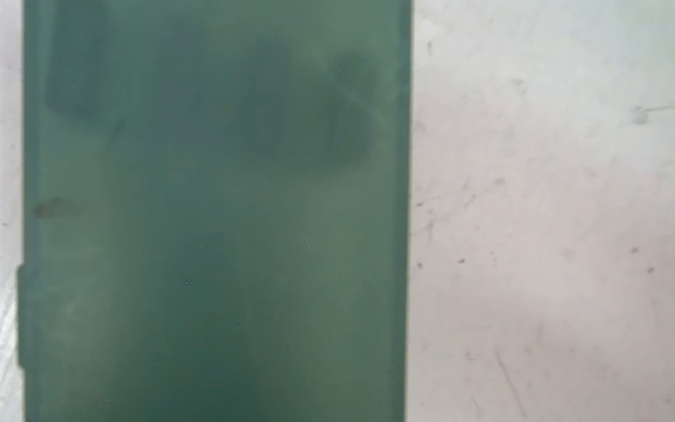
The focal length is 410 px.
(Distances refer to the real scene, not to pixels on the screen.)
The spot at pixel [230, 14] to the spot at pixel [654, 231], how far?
~14.3 cm
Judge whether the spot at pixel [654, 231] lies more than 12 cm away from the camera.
yes
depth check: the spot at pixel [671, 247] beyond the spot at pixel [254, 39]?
yes
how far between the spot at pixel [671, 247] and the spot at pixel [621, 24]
~6.5 cm
